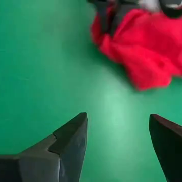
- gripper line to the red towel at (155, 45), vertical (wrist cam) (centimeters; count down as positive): -3
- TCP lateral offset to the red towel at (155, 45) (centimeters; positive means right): 7
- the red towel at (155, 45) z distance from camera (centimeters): 27
